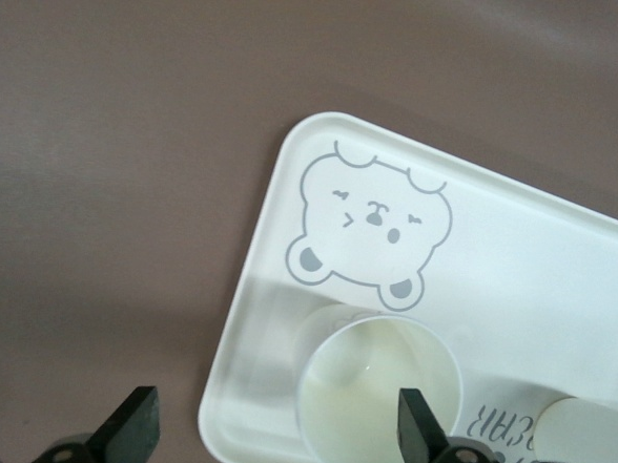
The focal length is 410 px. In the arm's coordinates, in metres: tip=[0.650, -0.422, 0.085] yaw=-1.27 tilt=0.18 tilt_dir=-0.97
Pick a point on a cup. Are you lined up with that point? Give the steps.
Cup: pixel (359, 354)
Spot straight below the gripper: (263, 354)
Error right in the image: about 0.060 m
Error up in the image: about -0.003 m
Image right, in the arm's axes = (cos(yaw), sin(yaw)) = (cos(-1.27), sin(-1.27)) = (0.296, -0.955)
Image up, in the arm's axes = (-sin(yaw), cos(yaw)) = (0.955, 0.296)
Move = error right * image right + error up * image up = 0.060 * (0.296, -0.955) + (-0.003) * (0.955, 0.296) = (0.015, -0.058) m
New position = tip + move = (0.650, -0.422) + (0.015, -0.058) = (0.665, -0.480) m
Distance to move = sqrt(0.015^2 + (-0.058)^2) = 0.060 m
Lined up (within 0.02 m)? 0.060 >= 0.02, so no
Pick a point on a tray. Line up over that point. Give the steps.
Tray: pixel (518, 275)
Spot straight below the gripper: (263, 354)
Error right in the image: about 0.172 m
Error up in the image: about 0.042 m
Image right, in the arm's axes = (cos(yaw), sin(yaw)) = (cos(-1.27), sin(-1.27)) = (0.296, -0.955)
Image up, in the arm's axes = (-sin(yaw), cos(yaw)) = (0.955, 0.296)
Move = error right * image right + error up * image up = 0.172 * (0.296, -0.955) + 0.042 * (0.955, 0.296) = (0.091, -0.152) m
New position = tip + move = (0.650, -0.422) + (0.091, -0.152) = (0.741, -0.574) m
Distance to move = sqrt(0.091^2 + (-0.152)^2) = 0.177 m
Lined up already (within 0.02 m)? 0.177 >= 0.02, so no
